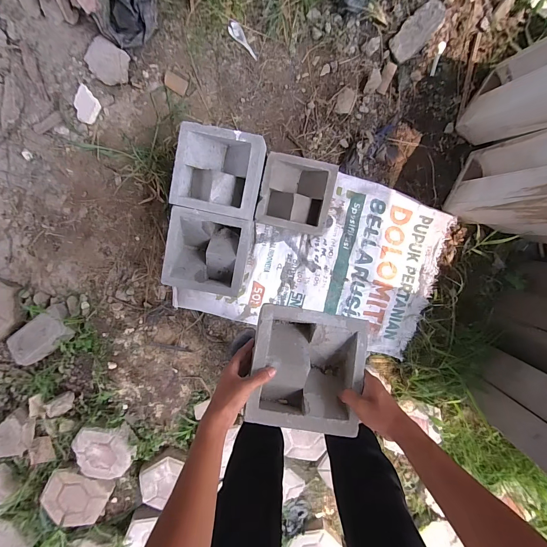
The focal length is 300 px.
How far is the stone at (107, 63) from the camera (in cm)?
86.6
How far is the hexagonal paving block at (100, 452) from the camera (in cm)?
97.0
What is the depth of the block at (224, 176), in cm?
77.1
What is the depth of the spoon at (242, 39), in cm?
86.6
